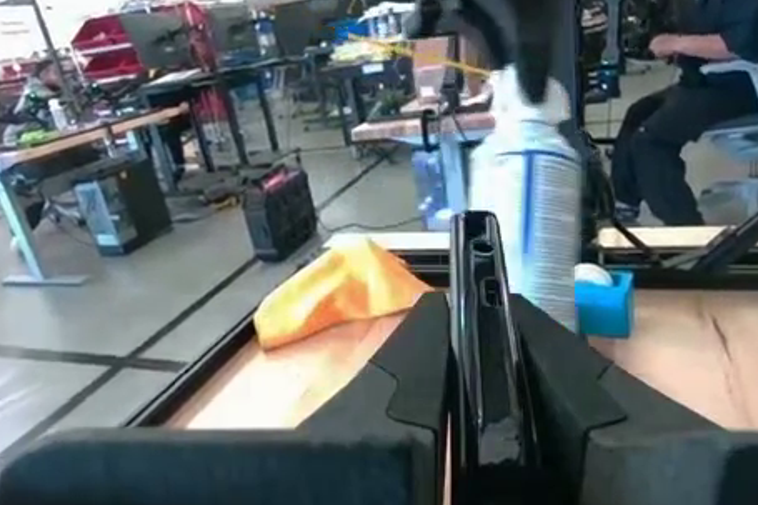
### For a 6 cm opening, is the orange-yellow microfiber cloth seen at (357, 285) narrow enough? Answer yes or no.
No.

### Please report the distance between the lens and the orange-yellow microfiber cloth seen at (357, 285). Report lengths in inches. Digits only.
25.7

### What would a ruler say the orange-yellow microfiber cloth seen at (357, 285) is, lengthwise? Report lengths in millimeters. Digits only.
185

